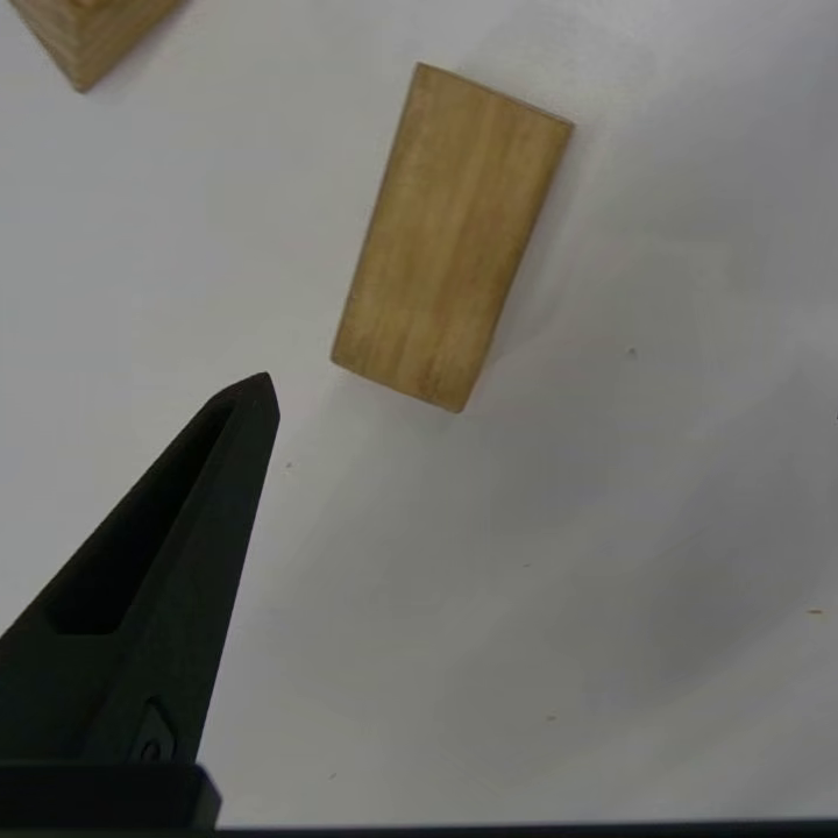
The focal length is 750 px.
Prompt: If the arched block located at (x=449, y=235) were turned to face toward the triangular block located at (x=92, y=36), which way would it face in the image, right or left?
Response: left

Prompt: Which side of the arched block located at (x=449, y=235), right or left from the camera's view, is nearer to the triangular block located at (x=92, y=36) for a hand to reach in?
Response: left

